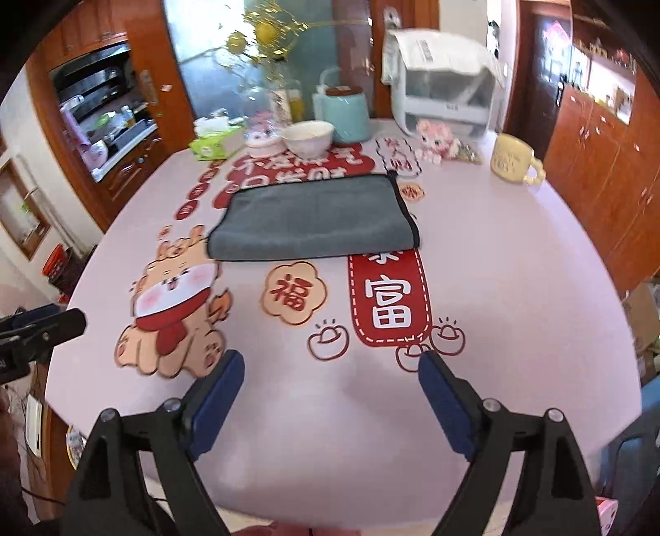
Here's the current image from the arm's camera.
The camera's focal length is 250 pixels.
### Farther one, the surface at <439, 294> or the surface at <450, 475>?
the surface at <439, 294>

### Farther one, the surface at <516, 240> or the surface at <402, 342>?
the surface at <516, 240>

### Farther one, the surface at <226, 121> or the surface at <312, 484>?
the surface at <226, 121>

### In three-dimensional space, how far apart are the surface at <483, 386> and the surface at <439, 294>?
12.2 centimeters

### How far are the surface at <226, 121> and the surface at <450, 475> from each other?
79.8 centimeters

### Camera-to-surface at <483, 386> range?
21.7 centimeters

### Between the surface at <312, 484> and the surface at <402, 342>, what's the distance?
17.5 centimeters

